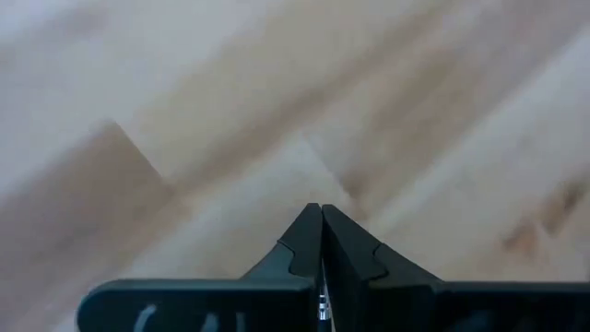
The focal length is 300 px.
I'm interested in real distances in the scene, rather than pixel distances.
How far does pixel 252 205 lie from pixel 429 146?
0.246 ft

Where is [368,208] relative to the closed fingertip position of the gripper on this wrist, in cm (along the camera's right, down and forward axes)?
(1.8, -0.3, 0.8)

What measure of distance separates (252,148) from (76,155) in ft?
0.200

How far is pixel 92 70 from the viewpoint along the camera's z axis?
0.344 ft

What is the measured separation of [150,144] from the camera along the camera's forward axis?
0.350 ft

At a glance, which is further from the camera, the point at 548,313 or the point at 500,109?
the point at 500,109

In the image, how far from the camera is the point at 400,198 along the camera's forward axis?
0.119 meters

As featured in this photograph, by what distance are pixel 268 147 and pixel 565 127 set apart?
0.132m

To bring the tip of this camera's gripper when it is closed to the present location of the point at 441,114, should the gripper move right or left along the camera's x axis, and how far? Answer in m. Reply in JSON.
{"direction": "right", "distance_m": 0.050}

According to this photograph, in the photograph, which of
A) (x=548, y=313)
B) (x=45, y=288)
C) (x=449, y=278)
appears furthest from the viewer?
(x=449, y=278)

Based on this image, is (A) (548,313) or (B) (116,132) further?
(B) (116,132)

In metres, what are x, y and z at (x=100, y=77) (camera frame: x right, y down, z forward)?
(-0.070, -0.032, 0.105)

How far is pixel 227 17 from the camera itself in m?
0.112

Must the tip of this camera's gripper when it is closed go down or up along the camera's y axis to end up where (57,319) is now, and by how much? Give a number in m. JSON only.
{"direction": "down", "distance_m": 0.032}

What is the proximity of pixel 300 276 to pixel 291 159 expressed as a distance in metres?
0.060

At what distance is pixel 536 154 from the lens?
0.422 ft

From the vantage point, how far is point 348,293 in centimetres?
7.1

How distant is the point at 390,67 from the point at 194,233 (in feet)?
0.327

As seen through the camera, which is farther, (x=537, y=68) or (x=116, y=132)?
(x=537, y=68)

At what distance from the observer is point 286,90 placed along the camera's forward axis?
0.114 m

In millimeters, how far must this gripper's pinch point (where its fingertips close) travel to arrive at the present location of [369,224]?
20

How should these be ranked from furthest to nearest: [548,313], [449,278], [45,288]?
[449,278] → [45,288] → [548,313]

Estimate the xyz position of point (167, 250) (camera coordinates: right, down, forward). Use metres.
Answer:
(-0.046, 0.029, 0.106)

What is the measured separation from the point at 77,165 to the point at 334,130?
0.093 meters

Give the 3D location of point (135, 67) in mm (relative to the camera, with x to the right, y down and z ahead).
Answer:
(-58, -36, 107)

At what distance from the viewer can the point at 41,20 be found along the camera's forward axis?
0.103m

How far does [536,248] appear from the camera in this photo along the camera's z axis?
0.417ft
